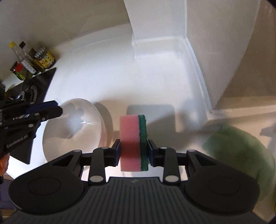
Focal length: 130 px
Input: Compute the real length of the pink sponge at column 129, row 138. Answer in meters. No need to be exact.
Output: It comes to about 0.06 m.
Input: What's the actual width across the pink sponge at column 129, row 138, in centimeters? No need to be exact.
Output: Something like 3 cm.
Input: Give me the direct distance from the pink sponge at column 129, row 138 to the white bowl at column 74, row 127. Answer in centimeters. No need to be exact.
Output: Somewhere around 22 cm.
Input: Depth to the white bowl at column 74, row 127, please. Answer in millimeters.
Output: Maybe 303 mm.
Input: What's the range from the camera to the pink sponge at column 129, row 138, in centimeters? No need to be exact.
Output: Looks like 14 cm.
